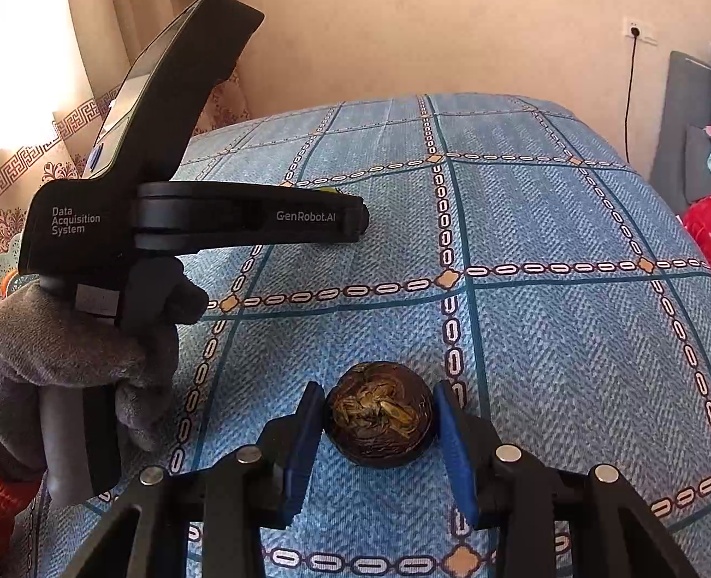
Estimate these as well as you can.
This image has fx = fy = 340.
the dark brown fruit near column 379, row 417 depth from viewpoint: 10.2 cm
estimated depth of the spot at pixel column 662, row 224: 16.3 cm
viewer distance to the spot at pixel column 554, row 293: 14.5 cm
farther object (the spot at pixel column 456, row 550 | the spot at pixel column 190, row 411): the spot at pixel column 190, row 411
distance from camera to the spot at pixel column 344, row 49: 97.1 cm
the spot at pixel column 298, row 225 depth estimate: 12.0 cm
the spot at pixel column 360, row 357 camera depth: 14.9 cm
